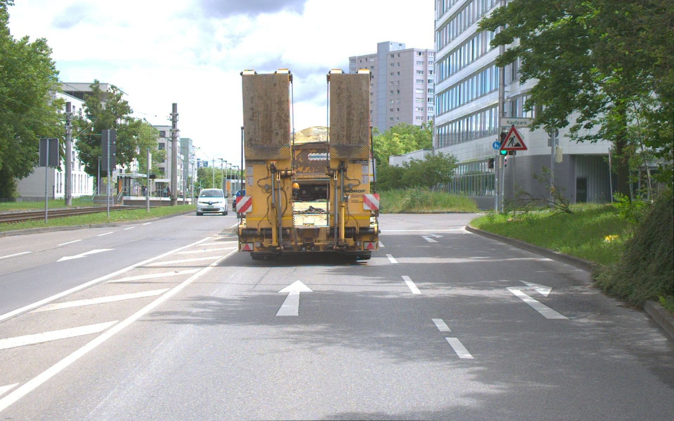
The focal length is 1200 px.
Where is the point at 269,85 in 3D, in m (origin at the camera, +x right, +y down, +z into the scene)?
(-1.13, -2.09, 20.83)

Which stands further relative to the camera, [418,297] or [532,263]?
[532,263]

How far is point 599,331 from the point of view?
12.3m

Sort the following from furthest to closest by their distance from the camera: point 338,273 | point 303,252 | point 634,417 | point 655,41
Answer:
1. point 303,252
2. point 338,273
3. point 655,41
4. point 634,417

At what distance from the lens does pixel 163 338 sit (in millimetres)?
11399

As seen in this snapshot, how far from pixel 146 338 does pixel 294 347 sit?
151cm

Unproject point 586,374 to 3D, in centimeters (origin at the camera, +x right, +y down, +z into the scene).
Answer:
(202, 134, 966)

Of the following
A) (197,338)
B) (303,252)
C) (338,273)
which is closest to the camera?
(197,338)

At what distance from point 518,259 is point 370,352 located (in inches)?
466

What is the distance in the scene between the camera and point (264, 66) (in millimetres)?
20850

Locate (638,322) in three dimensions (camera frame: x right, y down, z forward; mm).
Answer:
(3308, 1255, 13087)

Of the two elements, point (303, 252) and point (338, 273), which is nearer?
point (338, 273)

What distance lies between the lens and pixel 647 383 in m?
9.26

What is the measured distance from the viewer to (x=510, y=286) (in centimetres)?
1690

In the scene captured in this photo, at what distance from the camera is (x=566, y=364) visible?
10157 millimetres

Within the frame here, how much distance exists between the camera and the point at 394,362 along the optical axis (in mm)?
10121

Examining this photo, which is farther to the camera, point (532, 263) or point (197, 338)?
point (532, 263)

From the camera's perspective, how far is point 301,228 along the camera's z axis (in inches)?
837

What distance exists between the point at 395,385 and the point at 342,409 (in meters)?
1.06

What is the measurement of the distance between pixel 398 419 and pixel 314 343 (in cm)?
343

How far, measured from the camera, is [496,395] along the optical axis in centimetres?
863

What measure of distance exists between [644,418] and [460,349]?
9.93 feet

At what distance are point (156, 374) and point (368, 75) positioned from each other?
40.2ft
